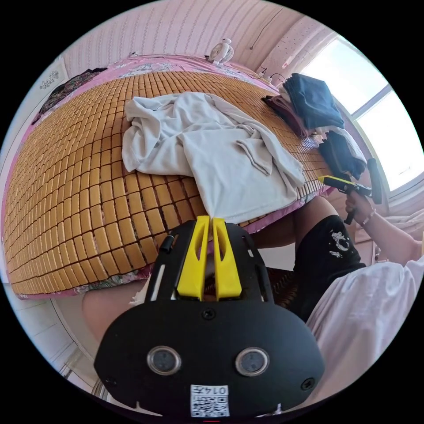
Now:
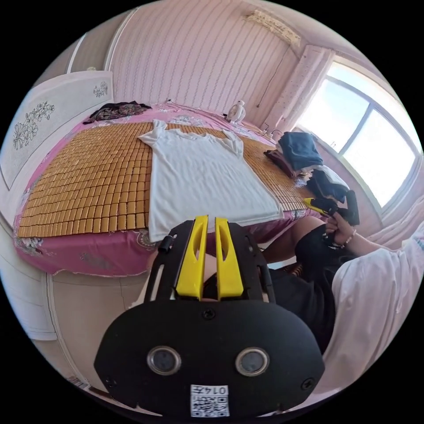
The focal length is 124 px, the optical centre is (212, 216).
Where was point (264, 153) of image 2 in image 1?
[262, 99]
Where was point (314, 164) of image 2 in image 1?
[333, 125]
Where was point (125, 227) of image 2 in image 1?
[59, 289]
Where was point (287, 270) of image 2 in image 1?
[283, 287]
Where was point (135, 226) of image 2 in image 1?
[66, 286]
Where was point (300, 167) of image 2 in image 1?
[316, 125]
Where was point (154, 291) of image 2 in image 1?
on the gripper
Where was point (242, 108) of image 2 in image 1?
[228, 47]
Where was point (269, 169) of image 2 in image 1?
[270, 124]
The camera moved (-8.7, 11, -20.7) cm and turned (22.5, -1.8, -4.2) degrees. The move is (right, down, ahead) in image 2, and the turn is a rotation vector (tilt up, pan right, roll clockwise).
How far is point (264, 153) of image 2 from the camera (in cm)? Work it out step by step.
Match in image 1: (262, 99)
Lens distortion: too large to triangulate
Depth ~ 82.9 cm
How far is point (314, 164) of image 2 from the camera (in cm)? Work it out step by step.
Match in image 1: (333, 125)
Lens distortion: too large to triangulate
Depth ~ 61.4 cm
